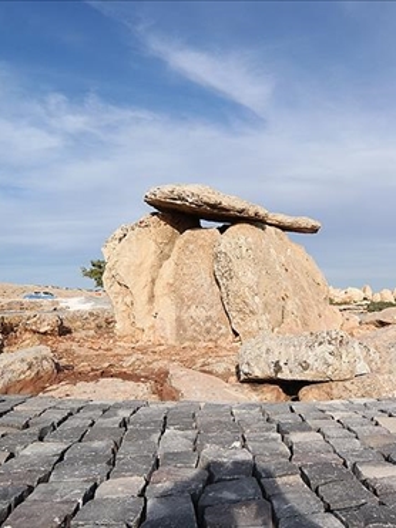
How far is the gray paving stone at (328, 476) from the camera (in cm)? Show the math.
Edge pixels: (304, 479), (346, 468)
True span ~ 29.5 cm
Span in the image = sqrt((346 - 304)**2 + (479 - 468)**2) = 43 px
Focal length ~ 510 px
Distance = focal length * true span / span in the image = 510 * 29.5 / 43 = 349.9 cm
